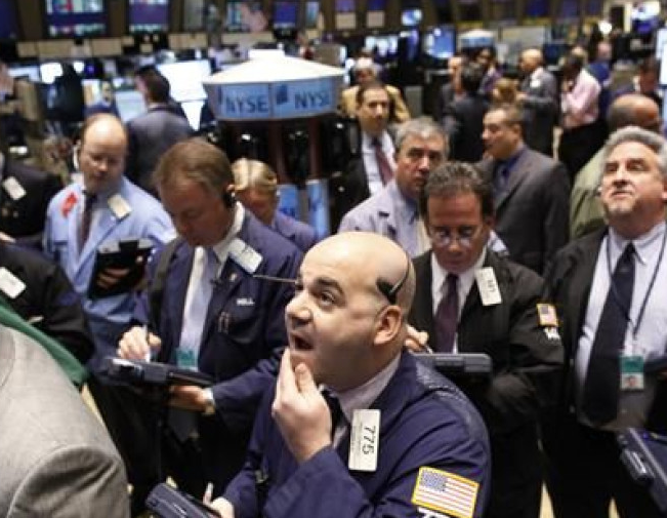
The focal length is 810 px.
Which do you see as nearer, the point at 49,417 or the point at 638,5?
the point at 49,417

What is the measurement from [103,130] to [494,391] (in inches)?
80.1

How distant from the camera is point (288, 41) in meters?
14.5

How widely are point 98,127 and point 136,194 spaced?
315 millimetres

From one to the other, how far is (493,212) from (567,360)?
1.89 feet

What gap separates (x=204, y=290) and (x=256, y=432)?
2.57 feet

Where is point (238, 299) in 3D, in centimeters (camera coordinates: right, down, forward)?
(-28, 12, 240)

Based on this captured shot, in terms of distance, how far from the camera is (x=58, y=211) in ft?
11.4

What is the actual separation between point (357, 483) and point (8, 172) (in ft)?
10.0

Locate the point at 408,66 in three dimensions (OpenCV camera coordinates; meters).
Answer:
(1.34, -3.46, 14.45)

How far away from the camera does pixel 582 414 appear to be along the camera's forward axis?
248 centimetres

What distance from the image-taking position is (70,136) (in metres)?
7.55

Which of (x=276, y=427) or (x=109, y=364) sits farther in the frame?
(x=109, y=364)

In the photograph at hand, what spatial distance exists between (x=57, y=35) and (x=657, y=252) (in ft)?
24.3

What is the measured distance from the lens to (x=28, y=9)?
7.91 meters

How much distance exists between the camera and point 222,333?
242 centimetres

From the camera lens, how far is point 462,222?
2.22 metres

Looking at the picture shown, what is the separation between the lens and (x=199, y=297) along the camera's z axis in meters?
2.50

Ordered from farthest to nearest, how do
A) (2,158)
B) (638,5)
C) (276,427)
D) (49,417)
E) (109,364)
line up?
(638,5) → (2,158) → (109,364) → (276,427) → (49,417)

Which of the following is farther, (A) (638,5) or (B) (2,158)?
(A) (638,5)

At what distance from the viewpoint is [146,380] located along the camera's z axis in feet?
7.23

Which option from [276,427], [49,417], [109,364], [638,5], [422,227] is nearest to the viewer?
[49,417]

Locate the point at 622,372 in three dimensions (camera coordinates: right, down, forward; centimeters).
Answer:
(86, 34, 239)
